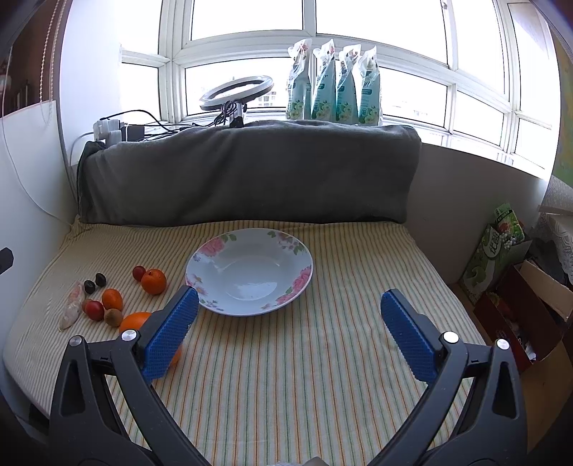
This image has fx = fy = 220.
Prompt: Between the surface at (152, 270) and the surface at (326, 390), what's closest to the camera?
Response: surface at (326, 390)

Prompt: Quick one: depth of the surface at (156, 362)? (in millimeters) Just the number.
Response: 60

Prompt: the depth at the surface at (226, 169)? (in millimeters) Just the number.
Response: 375

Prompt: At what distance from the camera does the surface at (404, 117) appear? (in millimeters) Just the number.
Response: 1032

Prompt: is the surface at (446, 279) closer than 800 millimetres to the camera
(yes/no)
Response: yes

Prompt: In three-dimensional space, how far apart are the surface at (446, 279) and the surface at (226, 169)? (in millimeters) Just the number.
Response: 707

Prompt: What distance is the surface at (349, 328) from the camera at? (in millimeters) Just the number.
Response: 236

